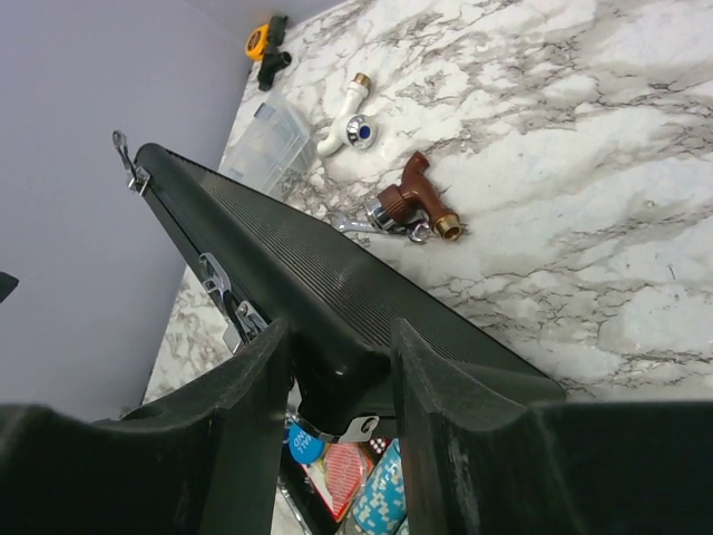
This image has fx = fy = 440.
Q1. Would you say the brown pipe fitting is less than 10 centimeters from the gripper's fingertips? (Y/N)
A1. N

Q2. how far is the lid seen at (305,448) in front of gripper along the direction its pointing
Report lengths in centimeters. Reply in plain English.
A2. In the pointing direction, the distance still to close between the jaws and the lid seen at (305,448) is 5.7 centimeters.

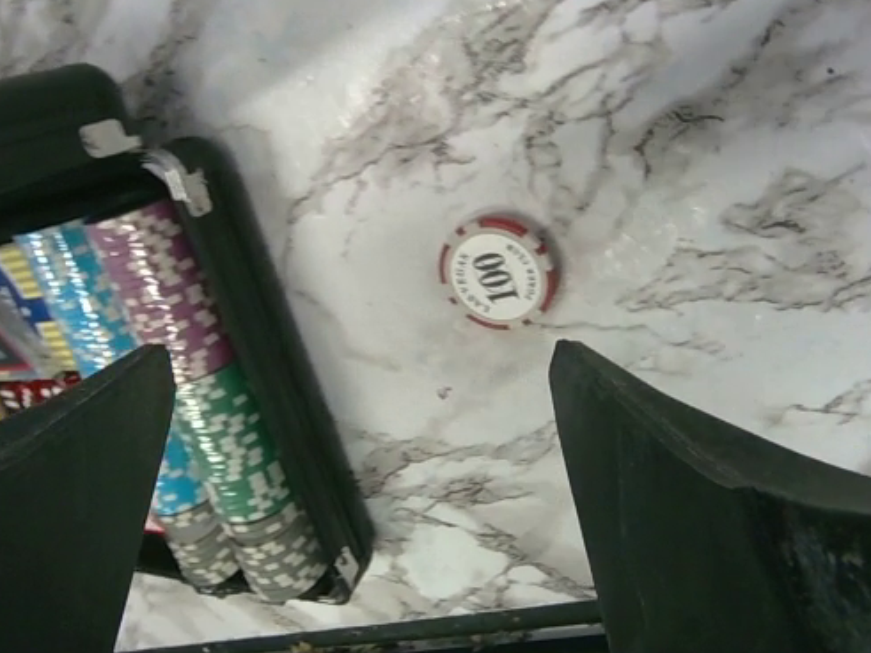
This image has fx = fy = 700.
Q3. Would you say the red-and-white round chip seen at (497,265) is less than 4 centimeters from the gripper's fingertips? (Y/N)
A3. N

